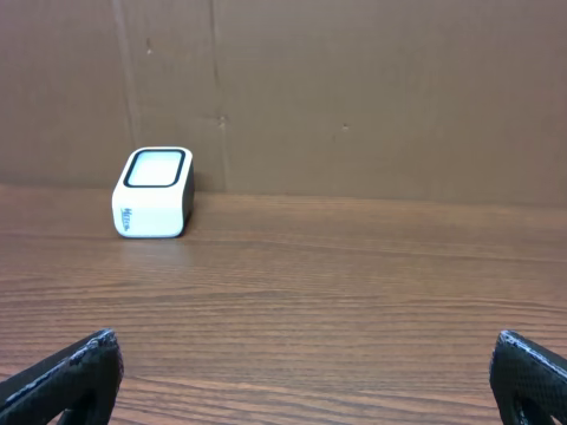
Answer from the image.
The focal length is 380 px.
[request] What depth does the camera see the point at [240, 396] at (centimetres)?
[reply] 29.3
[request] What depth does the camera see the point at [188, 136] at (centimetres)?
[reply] 62.0
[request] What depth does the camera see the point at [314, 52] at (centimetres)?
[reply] 54.2
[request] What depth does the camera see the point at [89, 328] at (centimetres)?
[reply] 36.2
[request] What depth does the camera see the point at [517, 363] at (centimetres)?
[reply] 8.1
